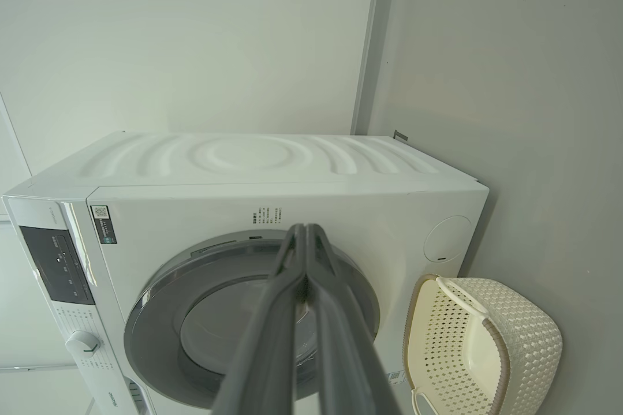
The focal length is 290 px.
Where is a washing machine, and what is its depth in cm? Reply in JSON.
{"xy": [153, 219], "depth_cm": 41.5}
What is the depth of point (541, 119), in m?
0.468
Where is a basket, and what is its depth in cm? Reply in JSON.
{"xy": [471, 329], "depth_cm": 56.9}
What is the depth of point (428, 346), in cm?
59.0
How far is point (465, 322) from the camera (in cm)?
56.3
